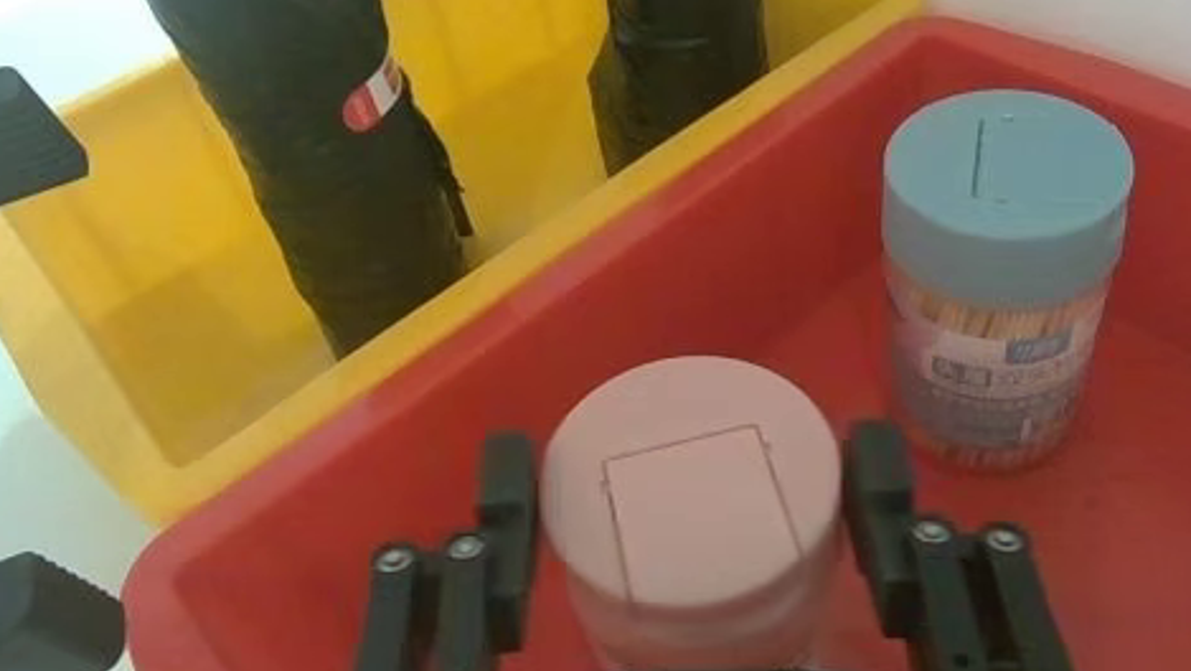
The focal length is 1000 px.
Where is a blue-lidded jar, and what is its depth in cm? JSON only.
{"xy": [1006, 181], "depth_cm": 20.1}
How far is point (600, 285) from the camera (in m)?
0.22
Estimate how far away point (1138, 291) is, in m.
0.26
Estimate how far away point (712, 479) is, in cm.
15.8
